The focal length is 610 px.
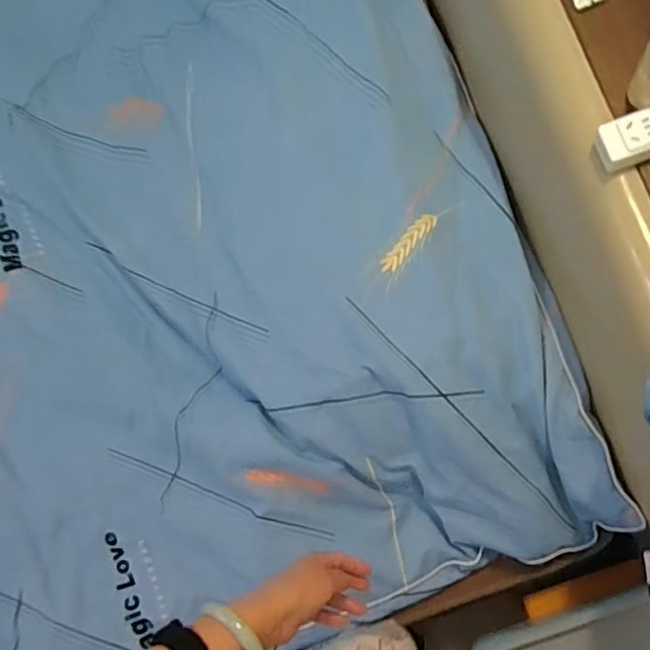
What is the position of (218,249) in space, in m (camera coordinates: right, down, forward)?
(-0.120, -0.082, 0.781)

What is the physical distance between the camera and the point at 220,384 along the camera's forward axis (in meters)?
0.775

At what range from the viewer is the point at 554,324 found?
68.4 cm

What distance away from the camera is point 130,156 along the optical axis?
89.5 centimetres

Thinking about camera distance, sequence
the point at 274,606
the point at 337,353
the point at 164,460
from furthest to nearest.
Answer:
the point at 164,460 > the point at 337,353 > the point at 274,606

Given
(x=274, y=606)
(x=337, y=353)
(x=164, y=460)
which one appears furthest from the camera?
(x=164, y=460)

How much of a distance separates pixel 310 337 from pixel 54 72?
57.6 centimetres

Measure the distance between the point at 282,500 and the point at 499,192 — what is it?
0.454 m

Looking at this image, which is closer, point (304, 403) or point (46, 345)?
point (304, 403)

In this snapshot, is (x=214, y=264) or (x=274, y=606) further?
(x=214, y=264)

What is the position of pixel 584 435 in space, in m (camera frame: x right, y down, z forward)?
(0.297, 0.125, 0.648)

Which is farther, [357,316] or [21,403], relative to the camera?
[21,403]

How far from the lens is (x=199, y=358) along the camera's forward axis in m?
0.807

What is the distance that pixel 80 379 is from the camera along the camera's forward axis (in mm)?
861

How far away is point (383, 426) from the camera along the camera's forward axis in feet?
2.241

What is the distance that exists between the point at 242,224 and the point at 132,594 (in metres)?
0.471

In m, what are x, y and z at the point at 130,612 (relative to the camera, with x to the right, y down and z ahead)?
(-0.237, 0.356, 0.743)

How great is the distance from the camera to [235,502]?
2.398ft

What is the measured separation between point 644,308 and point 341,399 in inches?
12.98

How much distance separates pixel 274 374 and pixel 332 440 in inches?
3.97

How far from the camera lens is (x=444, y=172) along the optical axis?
742 mm

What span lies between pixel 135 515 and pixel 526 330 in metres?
0.536

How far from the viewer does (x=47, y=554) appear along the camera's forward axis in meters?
0.803
